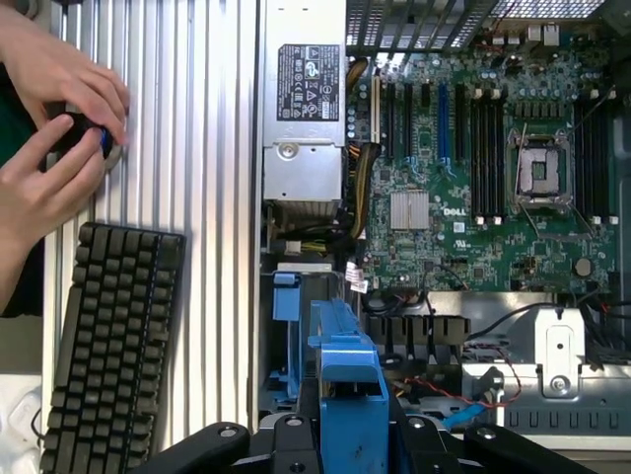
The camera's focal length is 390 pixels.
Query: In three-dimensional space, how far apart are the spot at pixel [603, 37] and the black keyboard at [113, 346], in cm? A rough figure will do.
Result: about 66cm
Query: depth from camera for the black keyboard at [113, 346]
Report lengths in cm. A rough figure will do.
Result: about 43cm
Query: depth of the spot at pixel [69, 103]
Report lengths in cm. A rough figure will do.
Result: about 42cm
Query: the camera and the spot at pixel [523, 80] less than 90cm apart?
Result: yes
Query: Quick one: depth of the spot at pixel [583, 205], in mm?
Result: about 447mm
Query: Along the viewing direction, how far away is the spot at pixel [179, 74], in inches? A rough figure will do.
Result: about 19in
